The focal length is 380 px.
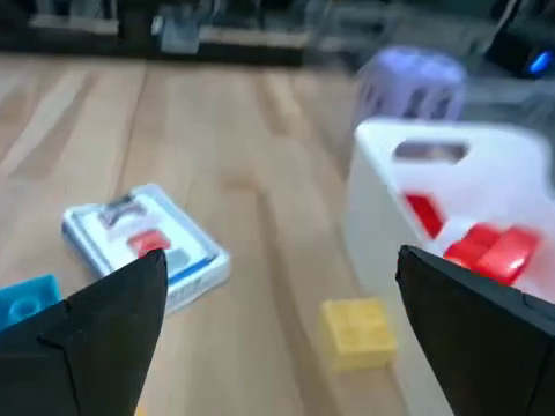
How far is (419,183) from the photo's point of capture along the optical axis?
0.292 metres

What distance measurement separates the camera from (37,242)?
239mm

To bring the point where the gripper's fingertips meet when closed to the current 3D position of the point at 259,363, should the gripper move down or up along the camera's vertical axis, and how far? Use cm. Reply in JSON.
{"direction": "down", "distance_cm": 6.3}

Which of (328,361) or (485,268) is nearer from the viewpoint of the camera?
(328,361)

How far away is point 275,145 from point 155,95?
166 millimetres

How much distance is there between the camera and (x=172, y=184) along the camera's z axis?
1.011 ft

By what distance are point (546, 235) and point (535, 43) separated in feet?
10.503

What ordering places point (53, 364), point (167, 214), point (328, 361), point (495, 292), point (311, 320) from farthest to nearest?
point (167, 214)
point (311, 320)
point (328, 361)
point (495, 292)
point (53, 364)

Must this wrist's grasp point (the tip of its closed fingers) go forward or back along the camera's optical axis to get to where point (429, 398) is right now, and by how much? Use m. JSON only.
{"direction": "forward", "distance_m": 0.061}

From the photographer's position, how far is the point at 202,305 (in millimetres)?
222

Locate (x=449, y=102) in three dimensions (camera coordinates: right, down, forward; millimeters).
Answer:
(163, -101, 369)

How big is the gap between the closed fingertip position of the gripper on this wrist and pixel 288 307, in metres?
0.127

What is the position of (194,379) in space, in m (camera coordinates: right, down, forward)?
(-0.042, 0.086, 0.186)

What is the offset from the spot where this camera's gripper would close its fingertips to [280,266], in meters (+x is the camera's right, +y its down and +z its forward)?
(-0.003, 0.021, 0.146)

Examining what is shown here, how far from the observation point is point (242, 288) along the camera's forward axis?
0.775 feet

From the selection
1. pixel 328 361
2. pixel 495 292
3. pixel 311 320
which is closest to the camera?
pixel 495 292

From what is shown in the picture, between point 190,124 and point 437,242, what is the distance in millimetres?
262

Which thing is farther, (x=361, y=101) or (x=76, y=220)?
(x=361, y=101)

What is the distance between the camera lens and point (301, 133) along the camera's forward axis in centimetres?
41.0

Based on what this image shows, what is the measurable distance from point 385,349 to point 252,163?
0.207 meters

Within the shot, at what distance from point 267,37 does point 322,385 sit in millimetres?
566

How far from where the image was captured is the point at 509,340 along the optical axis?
0.227ft

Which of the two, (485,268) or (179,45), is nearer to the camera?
(485,268)

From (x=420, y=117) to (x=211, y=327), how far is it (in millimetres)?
283

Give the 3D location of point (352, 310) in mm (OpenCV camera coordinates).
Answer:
(40, 56, 209)

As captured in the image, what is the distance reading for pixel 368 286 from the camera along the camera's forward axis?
0.234 m

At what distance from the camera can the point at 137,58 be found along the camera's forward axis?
1.688 feet
